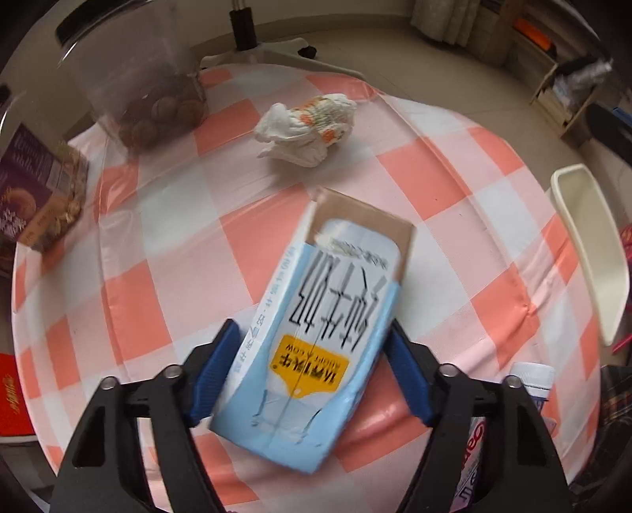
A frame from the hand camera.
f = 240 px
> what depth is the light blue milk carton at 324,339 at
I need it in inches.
3.4 inches
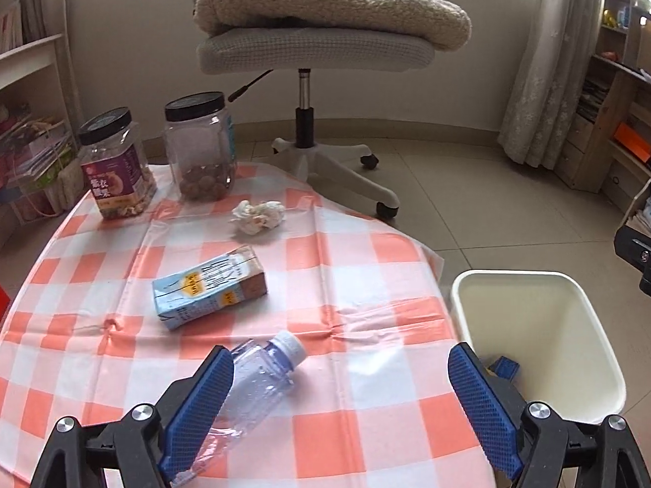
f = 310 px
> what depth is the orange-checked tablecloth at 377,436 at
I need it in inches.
8.8 inches
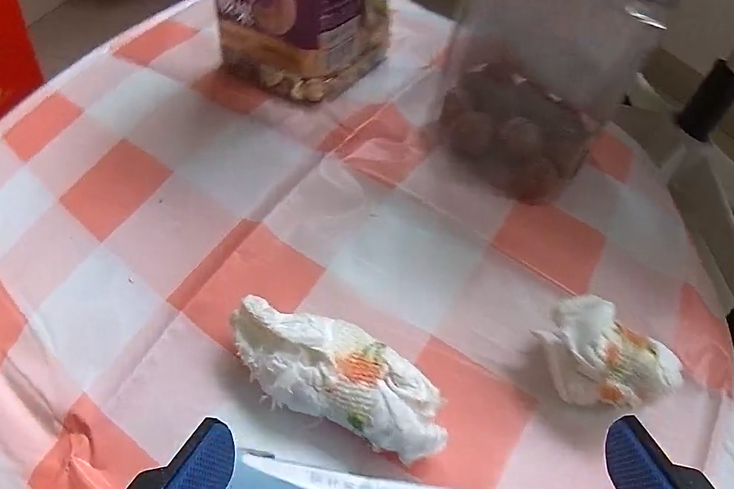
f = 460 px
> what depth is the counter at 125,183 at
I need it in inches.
8.3 inches
